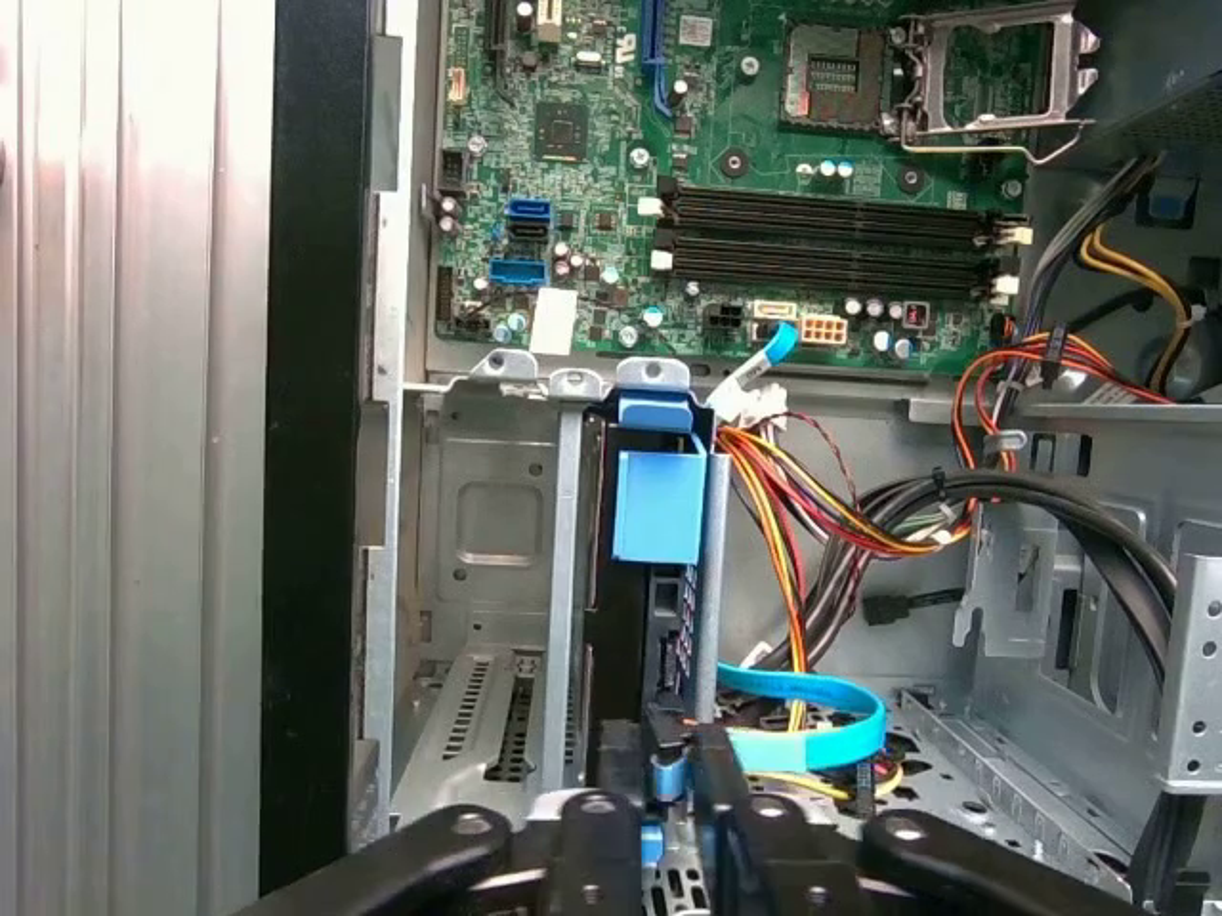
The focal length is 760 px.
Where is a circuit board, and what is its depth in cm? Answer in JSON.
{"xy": [569, 119], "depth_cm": 30.2}
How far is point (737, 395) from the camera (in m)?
0.263
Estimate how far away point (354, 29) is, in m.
0.149
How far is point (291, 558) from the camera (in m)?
0.158
